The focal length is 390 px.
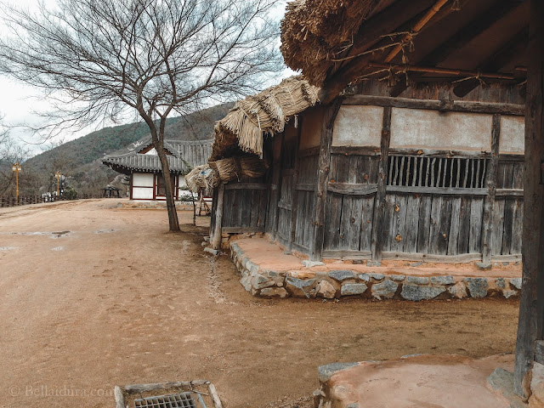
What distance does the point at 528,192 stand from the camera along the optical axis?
7.65ft

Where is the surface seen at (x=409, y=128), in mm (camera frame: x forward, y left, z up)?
(6375, -2269, 1243)

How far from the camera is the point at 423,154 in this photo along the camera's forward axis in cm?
638

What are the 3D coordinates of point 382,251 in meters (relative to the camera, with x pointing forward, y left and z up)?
(6.49, -1.87, -0.79)

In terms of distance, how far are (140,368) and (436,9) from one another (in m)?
3.87

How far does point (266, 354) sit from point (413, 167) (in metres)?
4.13

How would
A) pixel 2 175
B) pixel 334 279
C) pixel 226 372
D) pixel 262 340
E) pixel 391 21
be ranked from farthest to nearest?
pixel 2 175
pixel 334 279
pixel 262 340
pixel 226 372
pixel 391 21

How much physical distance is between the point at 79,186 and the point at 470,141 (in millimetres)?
52737

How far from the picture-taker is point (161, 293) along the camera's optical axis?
6.34 meters

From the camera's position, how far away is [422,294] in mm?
6066

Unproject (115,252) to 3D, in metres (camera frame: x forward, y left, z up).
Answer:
(9.52, 3.87, -1.19)

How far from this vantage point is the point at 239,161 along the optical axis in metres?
9.35

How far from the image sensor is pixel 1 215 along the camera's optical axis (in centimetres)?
1936

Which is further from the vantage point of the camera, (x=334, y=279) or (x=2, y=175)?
(x=2, y=175)

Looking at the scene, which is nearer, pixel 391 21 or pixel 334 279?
pixel 391 21

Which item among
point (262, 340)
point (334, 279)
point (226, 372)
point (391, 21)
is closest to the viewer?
point (391, 21)

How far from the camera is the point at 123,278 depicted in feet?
23.4

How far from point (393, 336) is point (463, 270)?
8.33 ft

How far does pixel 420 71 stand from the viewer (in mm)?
3340

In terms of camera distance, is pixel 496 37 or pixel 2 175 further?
pixel 2 175

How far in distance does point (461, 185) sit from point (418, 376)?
4.82m

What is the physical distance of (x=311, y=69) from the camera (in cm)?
311

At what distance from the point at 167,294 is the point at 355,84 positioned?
180 inches
